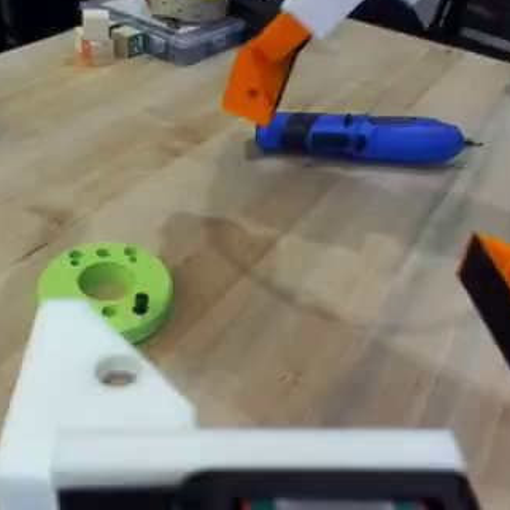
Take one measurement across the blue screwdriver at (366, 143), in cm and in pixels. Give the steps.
Physical size ≈ 4.2 cm
Endpoints: (366, 160), (368, 115)
Apparent size = √((368 − 366)² + (160 − 115)²) = 45 px
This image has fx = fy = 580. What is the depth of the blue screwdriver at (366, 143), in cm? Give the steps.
Distance = focal length × physical size / apparent size = 580 × 4.2 / 45 = 54.1 cm
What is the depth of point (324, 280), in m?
0.432
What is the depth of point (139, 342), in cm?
36.9
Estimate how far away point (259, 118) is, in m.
0.417
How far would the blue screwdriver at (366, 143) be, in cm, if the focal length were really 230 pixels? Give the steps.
Distance = focal length × physical size / apparent size = 230 × 4.2 / 45 = 21.5 cm
